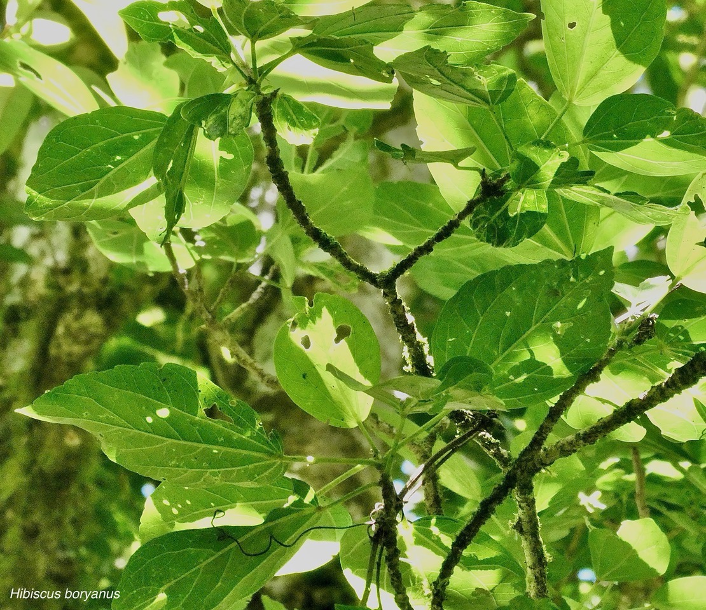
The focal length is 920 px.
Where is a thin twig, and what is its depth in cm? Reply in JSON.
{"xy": [640, 483], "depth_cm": 51.3}
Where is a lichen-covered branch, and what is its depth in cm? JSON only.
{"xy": [532, 539], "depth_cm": 37.4}
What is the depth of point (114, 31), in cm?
48.3
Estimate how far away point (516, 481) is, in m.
0.36
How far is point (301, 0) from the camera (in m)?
0.33
